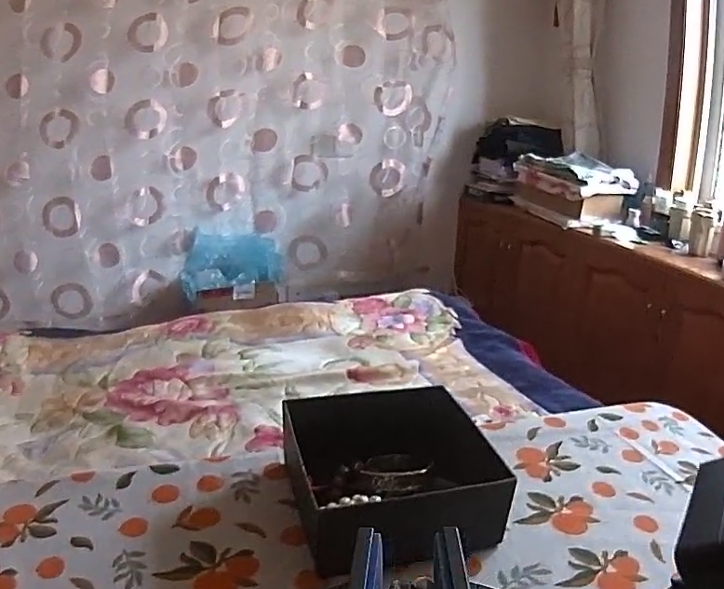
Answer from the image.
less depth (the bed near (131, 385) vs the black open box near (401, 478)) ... the black open box
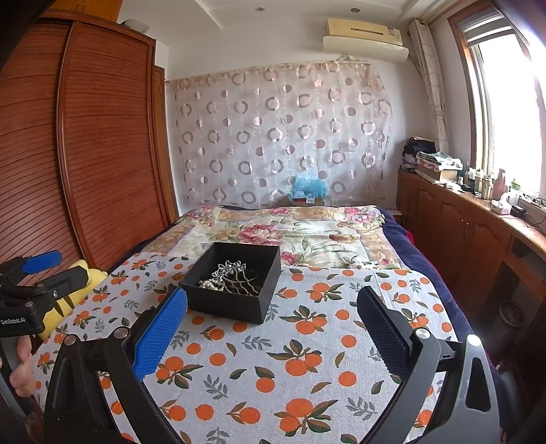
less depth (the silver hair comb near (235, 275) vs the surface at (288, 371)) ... the surface at (288, 371)
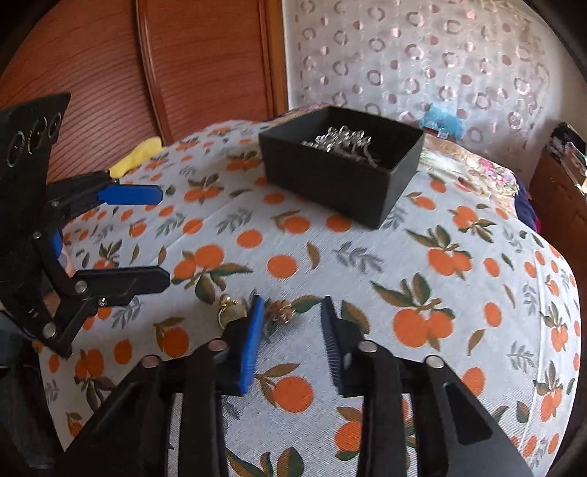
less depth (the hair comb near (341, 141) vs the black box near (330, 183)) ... the black box
